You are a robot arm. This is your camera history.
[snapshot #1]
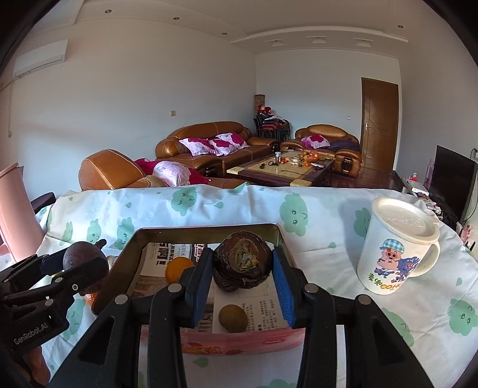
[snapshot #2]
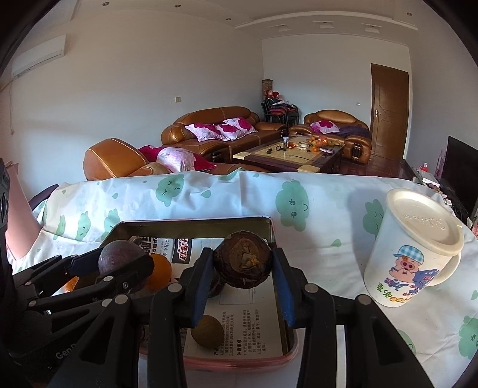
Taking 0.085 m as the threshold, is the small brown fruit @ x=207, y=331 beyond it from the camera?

yes

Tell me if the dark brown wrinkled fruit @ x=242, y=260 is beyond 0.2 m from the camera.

no

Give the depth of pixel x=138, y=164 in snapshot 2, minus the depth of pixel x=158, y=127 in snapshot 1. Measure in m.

-1.30 m

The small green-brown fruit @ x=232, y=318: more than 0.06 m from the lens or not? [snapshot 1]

yes

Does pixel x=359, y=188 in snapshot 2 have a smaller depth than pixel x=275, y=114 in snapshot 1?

yes

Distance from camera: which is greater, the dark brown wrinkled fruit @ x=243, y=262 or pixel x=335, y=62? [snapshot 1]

pixel x=335, y=62

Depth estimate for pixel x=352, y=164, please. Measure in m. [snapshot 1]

approx. 2.65 m

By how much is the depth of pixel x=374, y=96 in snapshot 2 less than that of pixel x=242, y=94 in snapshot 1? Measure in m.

1.11 m

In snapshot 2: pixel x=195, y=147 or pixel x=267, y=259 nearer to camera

pixel x=267, y=259

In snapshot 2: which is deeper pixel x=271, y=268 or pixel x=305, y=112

pixel x=305, y=112

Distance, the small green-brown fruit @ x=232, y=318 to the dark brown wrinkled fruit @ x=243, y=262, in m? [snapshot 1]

approx. 0.08 m

